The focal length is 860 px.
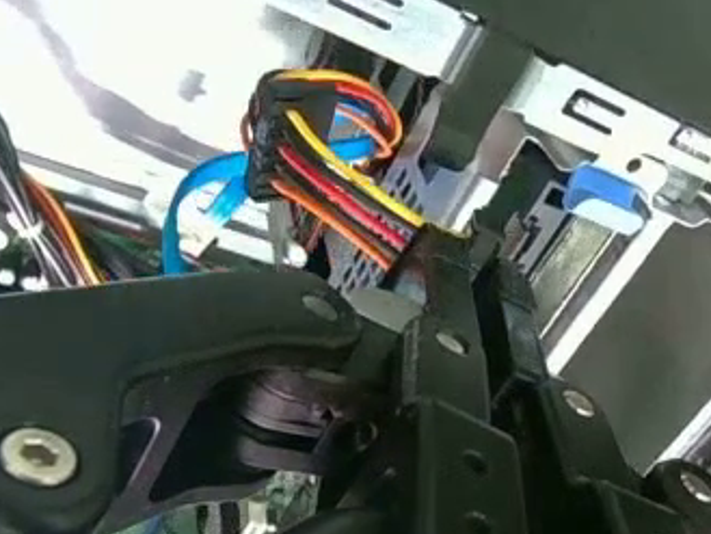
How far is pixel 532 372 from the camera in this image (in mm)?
139

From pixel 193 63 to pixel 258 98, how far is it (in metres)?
0.156

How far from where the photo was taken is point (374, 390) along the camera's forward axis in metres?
0.118

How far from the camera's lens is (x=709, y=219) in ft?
0.617

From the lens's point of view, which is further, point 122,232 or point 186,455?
point 122,232

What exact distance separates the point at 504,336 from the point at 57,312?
8.0 cm

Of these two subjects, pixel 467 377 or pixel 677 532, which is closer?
pixel 677 532

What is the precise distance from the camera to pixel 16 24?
0.976 feet

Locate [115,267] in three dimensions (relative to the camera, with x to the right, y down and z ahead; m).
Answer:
(-0.076, 0.000, 0.278)

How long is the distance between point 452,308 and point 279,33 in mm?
199

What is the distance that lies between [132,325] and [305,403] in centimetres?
3.0

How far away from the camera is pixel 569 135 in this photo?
0.519 feet

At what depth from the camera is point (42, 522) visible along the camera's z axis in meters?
0.067

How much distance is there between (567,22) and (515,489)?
0.083 m

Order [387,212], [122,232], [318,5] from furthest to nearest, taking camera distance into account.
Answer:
[122,232] → [387,212] → [318,5]

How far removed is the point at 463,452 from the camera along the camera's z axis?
0.093 meters

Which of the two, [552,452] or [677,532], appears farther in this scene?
[552,452]

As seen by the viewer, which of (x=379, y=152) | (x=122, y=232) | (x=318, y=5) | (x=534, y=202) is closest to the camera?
(x=318, y=5)

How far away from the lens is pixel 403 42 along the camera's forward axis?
14.4 centimetres

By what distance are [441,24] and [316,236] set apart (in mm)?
135

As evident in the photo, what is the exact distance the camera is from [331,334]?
11.5 cm

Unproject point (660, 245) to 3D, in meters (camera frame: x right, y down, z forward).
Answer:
(0.098, -0.007, 0.273)

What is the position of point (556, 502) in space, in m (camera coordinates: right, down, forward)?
(0.026, 0.031, 0.108)
